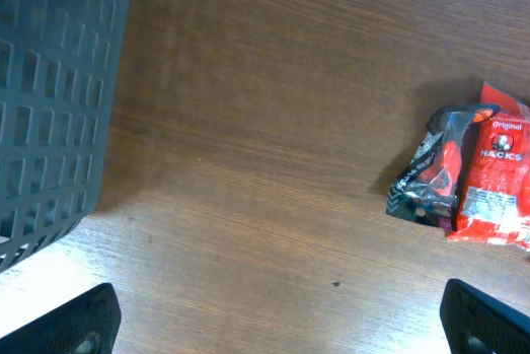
What's the planar correction from the current tool axis to the grey basket at [40, 47]?
A. 16.7 centimetres to the left / 5.8 centimetres up B. 16.7 centimetres to the right / 5.8 centimetres down C. 16.7 centimetres to the right / 5.8 centimetres up D. 16.7 centimetres to the left / 5.8 centimetres down
Answer: A
